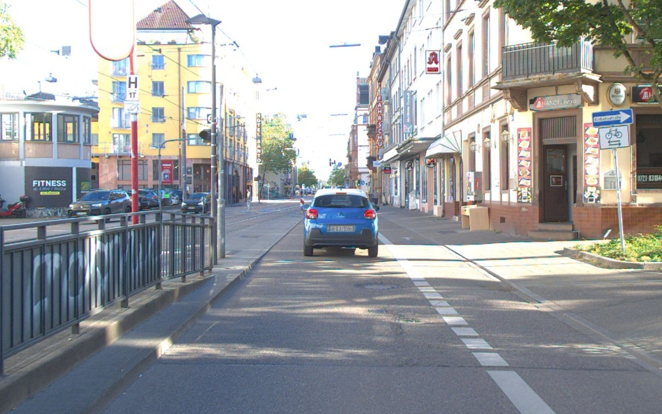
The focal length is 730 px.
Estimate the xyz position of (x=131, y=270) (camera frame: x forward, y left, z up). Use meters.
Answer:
(7.89, 2.13, -0.64)

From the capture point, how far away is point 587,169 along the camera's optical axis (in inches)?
781

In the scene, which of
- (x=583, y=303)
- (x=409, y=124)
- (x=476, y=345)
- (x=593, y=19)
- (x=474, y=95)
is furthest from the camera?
(x=409, y=124)

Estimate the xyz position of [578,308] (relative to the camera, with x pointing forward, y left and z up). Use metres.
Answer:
(9.75, -3.34, -1.31)

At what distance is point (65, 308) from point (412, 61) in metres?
44.8

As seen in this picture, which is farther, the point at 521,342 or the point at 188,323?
the point at 188,323

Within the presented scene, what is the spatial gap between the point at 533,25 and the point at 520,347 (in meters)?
11.3

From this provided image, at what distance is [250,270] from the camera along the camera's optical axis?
13878 mm

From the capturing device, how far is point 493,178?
24.8 metres

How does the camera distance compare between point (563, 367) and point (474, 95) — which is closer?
point (563, 367)

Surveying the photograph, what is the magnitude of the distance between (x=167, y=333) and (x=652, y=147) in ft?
70.8

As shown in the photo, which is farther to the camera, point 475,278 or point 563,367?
point 475,278

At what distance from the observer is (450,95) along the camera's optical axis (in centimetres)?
3434

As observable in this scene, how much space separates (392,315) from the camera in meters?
9.25

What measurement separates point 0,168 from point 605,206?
36137 mm

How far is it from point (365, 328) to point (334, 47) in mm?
30378

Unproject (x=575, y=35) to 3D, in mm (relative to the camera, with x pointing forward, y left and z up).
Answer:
(17126, -5859, 3915)

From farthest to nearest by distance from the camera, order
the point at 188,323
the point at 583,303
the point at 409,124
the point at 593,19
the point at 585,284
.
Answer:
the point at 409,124 → the point at 593,19 → the point at 585,284 → the point at 583,303 → the point at 188,323

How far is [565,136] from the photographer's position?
66.9 ft

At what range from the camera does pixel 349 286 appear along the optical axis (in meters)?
12.0

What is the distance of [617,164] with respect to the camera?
751 inches

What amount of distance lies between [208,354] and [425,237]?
55.8 feet

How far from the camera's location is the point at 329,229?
50.5ft
